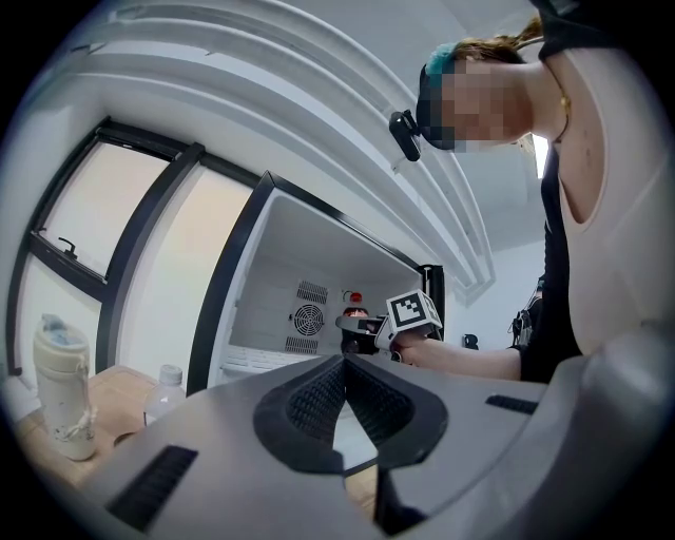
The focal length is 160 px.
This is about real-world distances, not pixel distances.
> how far pixel (427,366) from pixel (375,248)
~22.6 cm
> From where this photo was taken, how far away is pixel (195,309)?
~56.1 cm
> Where along the depth axis is pixel (296,126), counting from the camera?
~70.8 cm
